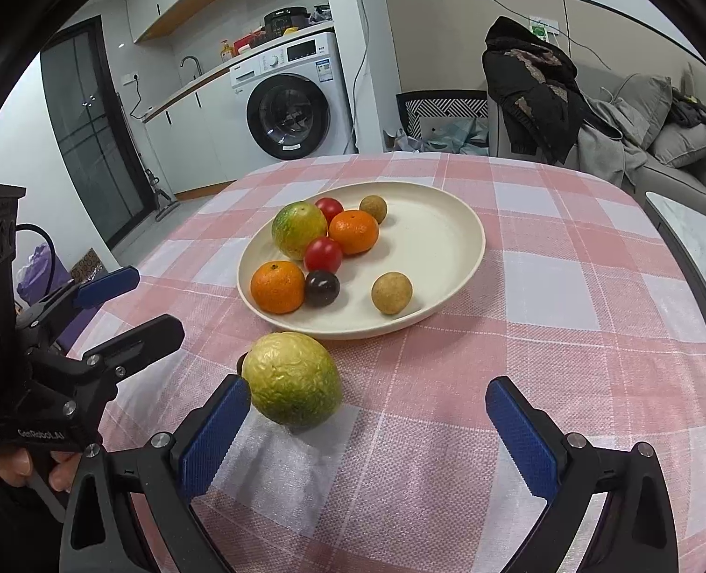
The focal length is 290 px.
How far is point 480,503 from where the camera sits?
0.094 meters

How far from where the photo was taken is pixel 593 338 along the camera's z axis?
0.136 m

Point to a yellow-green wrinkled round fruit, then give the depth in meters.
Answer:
(292,380), 0.120 meters

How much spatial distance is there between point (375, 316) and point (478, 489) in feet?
0.406

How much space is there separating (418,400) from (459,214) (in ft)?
0.528

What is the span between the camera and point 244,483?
12.1 centimetres

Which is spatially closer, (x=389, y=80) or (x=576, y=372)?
(x=576, y=372)

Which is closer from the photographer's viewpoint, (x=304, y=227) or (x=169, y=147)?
(x=304, y=227)

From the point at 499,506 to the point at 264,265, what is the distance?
20.3 centimetres

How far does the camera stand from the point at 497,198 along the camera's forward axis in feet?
0.927

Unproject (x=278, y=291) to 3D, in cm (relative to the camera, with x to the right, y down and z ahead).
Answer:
(-5.0, 0.3, 18.7)

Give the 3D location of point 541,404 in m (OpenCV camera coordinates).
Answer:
(0.101, 0.063, 0.120)

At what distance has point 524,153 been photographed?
0.767m

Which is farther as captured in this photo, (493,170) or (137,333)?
(493,170)

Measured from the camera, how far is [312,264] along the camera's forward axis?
8.31 inches

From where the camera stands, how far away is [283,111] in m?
1.360

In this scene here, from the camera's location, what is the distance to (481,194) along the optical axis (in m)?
0.292

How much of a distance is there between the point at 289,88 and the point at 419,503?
148.4cm
